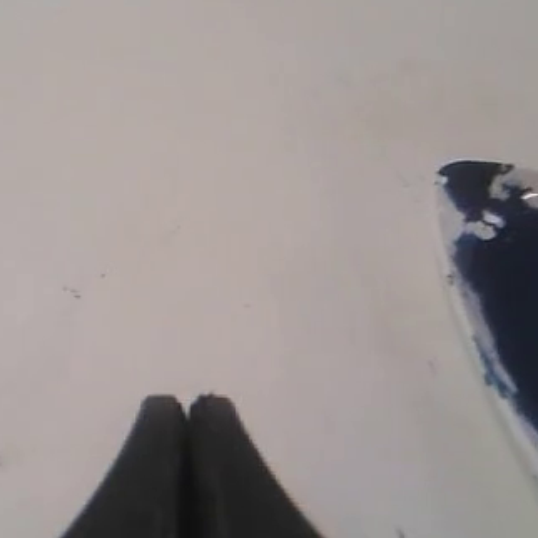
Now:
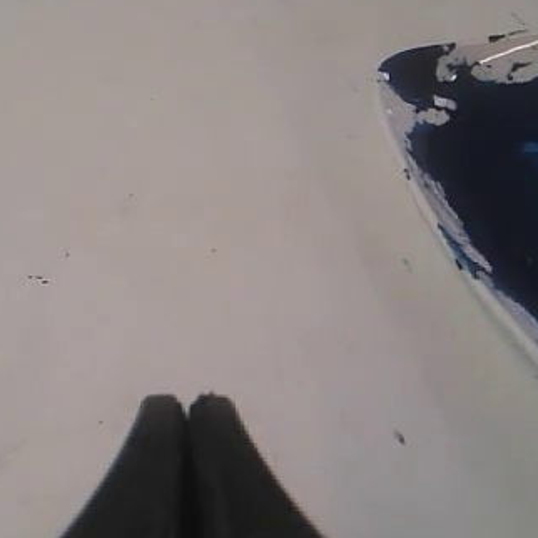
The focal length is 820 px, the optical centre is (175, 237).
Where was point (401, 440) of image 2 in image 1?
[402, 537]
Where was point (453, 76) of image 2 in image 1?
[505, 195]
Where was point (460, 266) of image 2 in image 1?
[488, 382]
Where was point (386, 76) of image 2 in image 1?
[444, 180]
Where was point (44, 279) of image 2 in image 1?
[77, 296]
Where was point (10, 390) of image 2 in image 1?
[25, 398]
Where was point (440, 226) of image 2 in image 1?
[474, 338]
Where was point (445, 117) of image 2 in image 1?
[491, 233]
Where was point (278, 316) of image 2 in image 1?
[300, 388]
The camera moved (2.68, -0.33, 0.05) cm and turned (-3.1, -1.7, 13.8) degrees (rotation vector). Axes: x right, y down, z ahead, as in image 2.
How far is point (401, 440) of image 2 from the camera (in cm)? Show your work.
Same point in image 1: (402, 537)
Lens distortion: small
With the camera's turn undone = (402, 537) rotated by (3.1, 1.7, -13.8) degrees = (484, 426)
Parallax in x = 484 - 401 = 83 px
Pixels from centre = 484 - 175 = 309 px
Depth = (focal length × move right - pixels from centre × move ahead) / parallax = (820 × 2.68 - 309 × 0.05) / 83 = (2197.6 - 15.45) / 83 = 2182.15 / 83 = 26.3 cm
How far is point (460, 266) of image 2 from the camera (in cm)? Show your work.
Same point in image 1: (488, 382)
Lens distortion: small
With the camera's turn undone = (488, 382) rotated by (3.1, 1.7, -13.8) degrees = (535, 257)
Parallax in x = 535 - 460 = 75 px
Pixels from centre = 535 - 175 = 360 px
Depth = (focal length × move right - pixels from centre × move ahead) / parallax = (820 × 2.68 - 360 × 0.05) / 75 = (2197.6 - 18) / 75 = 2179.6 / 75 = 29.1 cm
